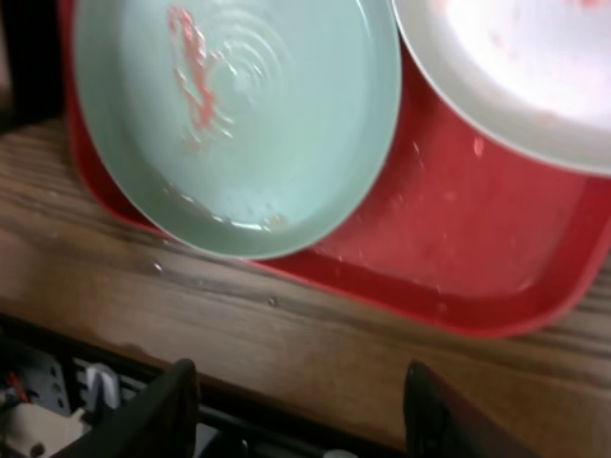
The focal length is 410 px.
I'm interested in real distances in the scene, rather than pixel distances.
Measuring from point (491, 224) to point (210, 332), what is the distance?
0.197 m

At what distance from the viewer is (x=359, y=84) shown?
0.196 metres

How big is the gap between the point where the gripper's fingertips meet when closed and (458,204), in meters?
0.139

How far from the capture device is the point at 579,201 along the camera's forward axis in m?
0.183

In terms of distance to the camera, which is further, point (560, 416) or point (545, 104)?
point (560, 416)

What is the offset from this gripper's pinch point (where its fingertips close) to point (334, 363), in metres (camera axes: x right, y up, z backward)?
(0.019, -0.051, -0.167)

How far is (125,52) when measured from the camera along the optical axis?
238mm

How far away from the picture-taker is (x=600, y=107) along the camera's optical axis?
6.57 inches

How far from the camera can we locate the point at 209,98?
229mm

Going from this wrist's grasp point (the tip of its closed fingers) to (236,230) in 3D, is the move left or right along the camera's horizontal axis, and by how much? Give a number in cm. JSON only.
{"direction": "left", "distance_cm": 4.0}

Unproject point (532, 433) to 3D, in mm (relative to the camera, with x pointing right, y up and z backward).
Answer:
(126, -113, -228)

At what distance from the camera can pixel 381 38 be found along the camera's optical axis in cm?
18.5

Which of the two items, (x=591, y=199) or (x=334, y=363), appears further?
(x=334, y=363)

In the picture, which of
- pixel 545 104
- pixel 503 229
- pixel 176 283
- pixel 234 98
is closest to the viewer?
pixel 545 104

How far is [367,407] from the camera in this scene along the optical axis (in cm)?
26.4

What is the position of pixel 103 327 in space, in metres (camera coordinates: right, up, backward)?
(-0.165, -0.081, -0.335)

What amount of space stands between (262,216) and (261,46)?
0.299 feet

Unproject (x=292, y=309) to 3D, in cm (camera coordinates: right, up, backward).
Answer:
(-0.8, -5.1, -26.0)

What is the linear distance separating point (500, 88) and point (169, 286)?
237mm

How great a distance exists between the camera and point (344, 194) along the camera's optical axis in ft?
0.696

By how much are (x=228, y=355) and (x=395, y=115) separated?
0.201 metres

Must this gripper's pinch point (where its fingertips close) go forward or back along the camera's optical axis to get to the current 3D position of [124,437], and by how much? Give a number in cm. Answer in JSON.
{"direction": "back", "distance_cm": 3.5}

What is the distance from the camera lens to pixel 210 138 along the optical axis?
0.775 feet

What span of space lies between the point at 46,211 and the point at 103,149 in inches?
4.26

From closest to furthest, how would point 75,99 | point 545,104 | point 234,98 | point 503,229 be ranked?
point 545,104
point 503,229
point 234,98
point 75,99

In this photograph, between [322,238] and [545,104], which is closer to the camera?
[545,104]

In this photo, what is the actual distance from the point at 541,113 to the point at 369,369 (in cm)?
16.8
